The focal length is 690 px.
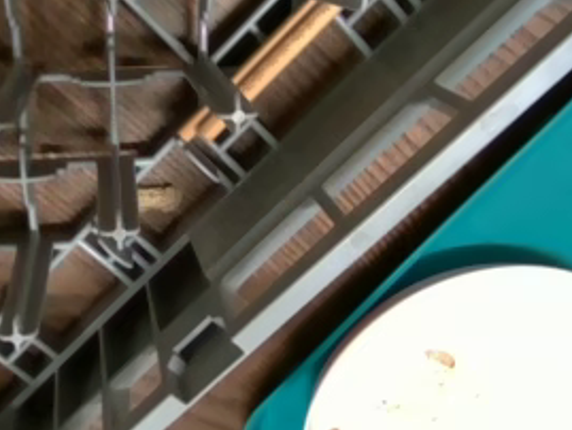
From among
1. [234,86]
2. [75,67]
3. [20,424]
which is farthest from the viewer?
[20,424]

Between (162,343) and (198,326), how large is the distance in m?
0.019

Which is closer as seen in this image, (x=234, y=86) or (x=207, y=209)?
(x=234, y=86)

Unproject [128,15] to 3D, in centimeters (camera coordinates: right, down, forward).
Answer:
(-6.4, -8.0, 27.3)

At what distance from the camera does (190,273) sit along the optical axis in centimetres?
28.4

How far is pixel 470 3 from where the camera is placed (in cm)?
27.2

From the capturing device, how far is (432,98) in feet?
0.819

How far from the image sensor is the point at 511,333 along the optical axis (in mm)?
381

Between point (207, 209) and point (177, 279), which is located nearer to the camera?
point (177, 279)

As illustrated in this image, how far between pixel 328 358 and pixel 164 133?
0.148 metres

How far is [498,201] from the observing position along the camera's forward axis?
35.7cm

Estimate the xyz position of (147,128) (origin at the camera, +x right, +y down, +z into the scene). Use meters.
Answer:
(-0.060, -0.037, 0.296)

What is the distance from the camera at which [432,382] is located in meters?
0.384

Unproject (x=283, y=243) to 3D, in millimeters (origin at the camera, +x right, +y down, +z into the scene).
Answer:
(-2, 11, 255)

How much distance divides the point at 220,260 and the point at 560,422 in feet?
0.795

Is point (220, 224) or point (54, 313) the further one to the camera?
point (54, 313)

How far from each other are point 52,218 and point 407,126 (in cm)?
15.7

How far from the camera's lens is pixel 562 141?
352mm

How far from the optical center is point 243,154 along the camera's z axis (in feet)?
0.997

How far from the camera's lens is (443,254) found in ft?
1.176

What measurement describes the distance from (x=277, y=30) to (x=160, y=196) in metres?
0.091

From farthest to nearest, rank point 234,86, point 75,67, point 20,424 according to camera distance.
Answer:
1. point 20,424
2. point 75,67
3. point 234,86

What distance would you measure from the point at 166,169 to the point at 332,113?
0.246 ft
